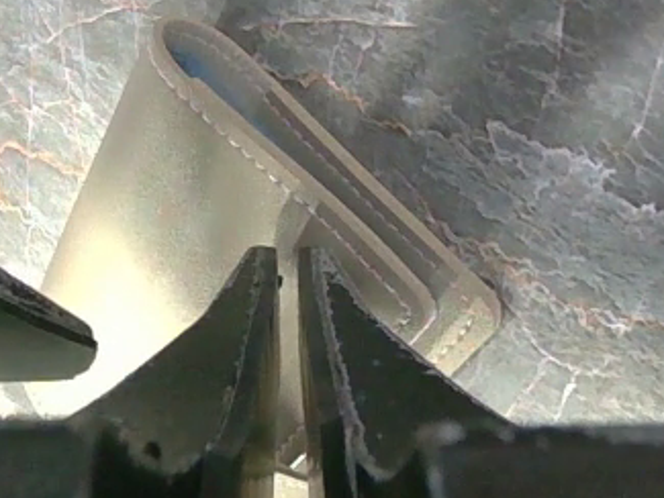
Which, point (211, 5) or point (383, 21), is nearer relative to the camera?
point (383, 21)

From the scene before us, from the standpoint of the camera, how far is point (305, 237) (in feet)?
0.51

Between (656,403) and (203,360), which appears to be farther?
(656,403)

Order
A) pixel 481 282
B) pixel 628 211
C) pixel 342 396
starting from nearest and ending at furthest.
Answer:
pixel 342 396 < pixel 628 211 < pixel 481 282

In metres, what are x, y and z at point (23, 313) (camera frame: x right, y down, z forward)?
(-0.049, 0.010, 0.140)

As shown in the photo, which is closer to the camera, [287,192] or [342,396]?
[342,396]

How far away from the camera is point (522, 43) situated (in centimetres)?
13.0

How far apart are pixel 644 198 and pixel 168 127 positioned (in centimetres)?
8.4

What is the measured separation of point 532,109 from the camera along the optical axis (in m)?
0.13

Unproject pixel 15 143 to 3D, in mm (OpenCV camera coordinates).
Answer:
(-80, -27, 219)

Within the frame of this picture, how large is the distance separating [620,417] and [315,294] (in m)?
0.06

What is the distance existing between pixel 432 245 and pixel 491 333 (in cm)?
1.8

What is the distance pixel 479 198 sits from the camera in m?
0.14

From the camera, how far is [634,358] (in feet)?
0.46

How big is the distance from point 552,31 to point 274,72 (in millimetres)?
54

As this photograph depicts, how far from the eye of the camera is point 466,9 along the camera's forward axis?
13.3 cm

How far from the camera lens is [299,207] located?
15.3 centimetres

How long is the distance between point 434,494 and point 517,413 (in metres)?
0.13

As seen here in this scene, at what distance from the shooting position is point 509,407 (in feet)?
0.52

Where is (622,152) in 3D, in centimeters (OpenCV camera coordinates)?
(4.2, -1.4, 12.8)

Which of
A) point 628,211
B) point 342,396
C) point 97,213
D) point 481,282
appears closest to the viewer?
point 342,396

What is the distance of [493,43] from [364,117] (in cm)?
2.8

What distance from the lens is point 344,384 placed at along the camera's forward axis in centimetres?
8.9
